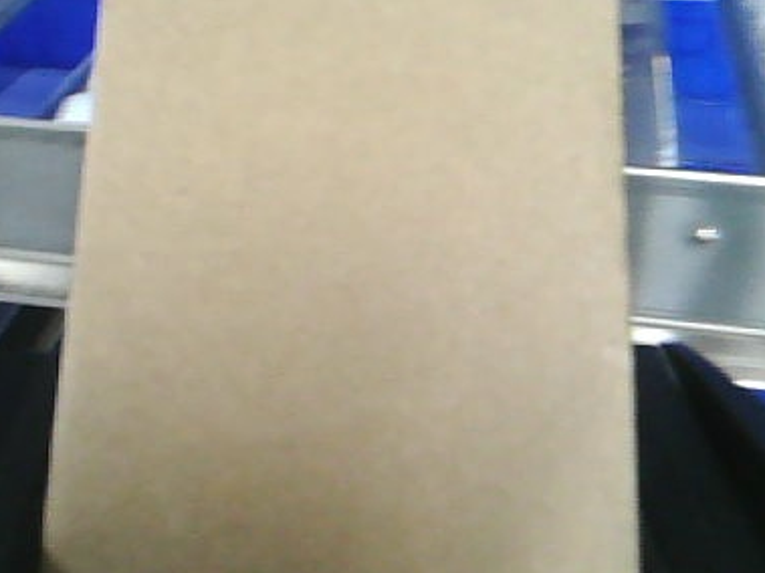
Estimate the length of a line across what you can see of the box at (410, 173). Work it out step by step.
True size ≈ 5.0 cm
Edges: (85, 173), (622, 173)
Size in pixels = 622 − 85 = 537 px
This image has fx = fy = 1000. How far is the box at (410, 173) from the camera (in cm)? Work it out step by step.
Depth = focal length × true size ÷ size in pixels = 1000 × 5.0 ÷ 537 = 9.3 cm
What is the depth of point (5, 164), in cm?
46.0
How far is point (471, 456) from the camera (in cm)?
8.7
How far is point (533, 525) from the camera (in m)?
0.085
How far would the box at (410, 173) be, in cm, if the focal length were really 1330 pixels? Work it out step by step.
Depth = focal length × true size ÷ size in pixels = 1330 × 5.0 ÷ 537 = 12.4 cm
